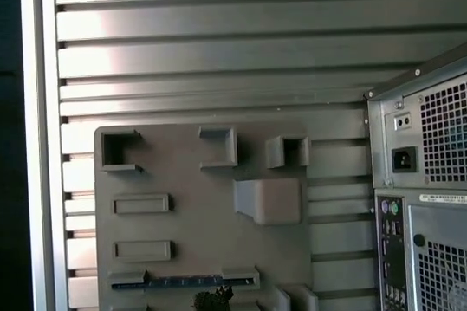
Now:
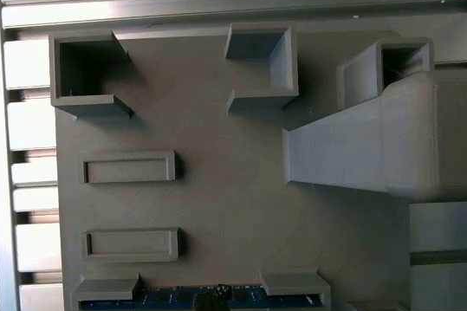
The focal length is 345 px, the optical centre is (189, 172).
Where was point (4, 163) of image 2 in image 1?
[60, 200]
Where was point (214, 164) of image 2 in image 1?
[192, 201]
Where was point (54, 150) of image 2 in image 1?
[91, 191]
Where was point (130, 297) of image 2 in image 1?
[142, 281]
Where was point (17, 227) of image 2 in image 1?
[68, 240]
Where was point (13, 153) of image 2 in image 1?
[65, 194]
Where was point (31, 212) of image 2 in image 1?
[75, 231]
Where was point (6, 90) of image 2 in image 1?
[62, 154]
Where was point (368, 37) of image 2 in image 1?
[283, 125]
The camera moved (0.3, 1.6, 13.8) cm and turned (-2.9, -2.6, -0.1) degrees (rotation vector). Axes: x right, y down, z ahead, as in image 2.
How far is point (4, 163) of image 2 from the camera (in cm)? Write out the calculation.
In image 1: (60, 200)
Lens distortion: small
Without the rotation = (60, 200) rotated by (2.9, 2.6, 0.1) degrees = (78, 182)
Disparity in x = 78 − 4 = 74 px
Pixels from centre = 78 − 189 = -111 px
Depth = (focal length × move right − pixels from centre × move ahead) ÷ disparity = (345 × 0.3 − (-111) × 13.8) ÷ 74 = (103.5 − (-1531.8)) ÷ 74 = 1635.3 ÷ 74 = 22.1 cm
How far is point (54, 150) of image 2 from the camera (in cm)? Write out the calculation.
In image 1: (91, 191)
Lens distortion: small
Without the rotation = (91, 191) rotated by (2.9, 2.6, 0.1) degrees = (108, 173)
Disparity in x = 108 − 54 = 54 px
Pixels from centre = 108 − 189 = -81 px
Depth = (focal length × move right − pixels from centre × move ahead) ÷ disparity = (345 × 0.3 − (-81) × 13.8) ÷ 54 = (103.5 − (-1117.8)) ÷ 54 = 1221.3 ÷ 54 = 22.6 cm
